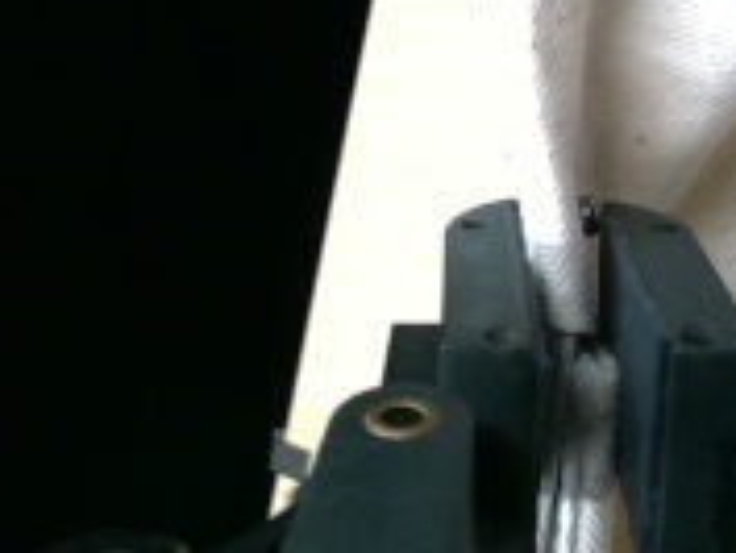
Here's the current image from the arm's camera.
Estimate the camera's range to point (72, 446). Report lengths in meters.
1.138 m
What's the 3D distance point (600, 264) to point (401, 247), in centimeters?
43.6 cm
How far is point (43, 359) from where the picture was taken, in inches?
43.5 in
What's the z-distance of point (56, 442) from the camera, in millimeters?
1127 mm
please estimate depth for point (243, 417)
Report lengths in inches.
49.0 in
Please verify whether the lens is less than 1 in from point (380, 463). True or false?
false
